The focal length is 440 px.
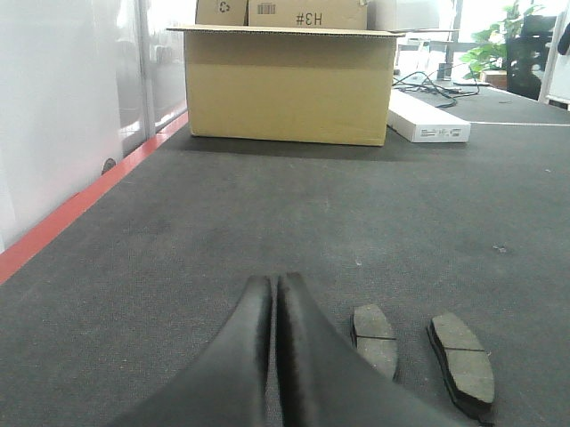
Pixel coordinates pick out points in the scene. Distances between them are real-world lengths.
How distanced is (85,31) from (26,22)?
0.584 feet

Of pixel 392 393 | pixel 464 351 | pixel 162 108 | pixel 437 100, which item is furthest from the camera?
pixel 437 100

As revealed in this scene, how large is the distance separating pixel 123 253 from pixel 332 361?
0.468m

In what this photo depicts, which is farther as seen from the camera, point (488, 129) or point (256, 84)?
point (488, 129)

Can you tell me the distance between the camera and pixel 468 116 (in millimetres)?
1364

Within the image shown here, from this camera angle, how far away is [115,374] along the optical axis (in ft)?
1.101

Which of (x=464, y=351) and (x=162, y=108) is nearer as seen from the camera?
(x=464, y=351)

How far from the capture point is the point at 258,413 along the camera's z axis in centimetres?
6.3

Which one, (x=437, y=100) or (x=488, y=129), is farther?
(x=437, y=100)

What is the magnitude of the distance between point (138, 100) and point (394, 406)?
3.378 feet

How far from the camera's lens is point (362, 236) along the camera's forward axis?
0.564 metres

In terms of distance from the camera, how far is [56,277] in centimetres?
45.8

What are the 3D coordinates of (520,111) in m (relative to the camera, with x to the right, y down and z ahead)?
(0.802, -0.269, 1.451)

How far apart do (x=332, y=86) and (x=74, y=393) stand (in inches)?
30.69

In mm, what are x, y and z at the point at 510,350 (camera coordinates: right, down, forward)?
(197, 131, 372)

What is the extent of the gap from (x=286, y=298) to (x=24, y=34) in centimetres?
61.4

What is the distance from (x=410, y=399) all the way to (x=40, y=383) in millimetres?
339

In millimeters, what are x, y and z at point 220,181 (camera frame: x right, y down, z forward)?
(-92, -22, 748)

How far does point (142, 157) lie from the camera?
869 millimetres

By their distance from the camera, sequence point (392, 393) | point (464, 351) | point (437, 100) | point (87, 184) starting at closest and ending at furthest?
point (392, 393) → point (464, 351) → point (87, 184) → point (437, 100)

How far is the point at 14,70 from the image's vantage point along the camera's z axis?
55.1 cm

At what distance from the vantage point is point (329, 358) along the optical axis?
0.078 meters

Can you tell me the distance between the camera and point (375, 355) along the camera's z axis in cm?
34.4
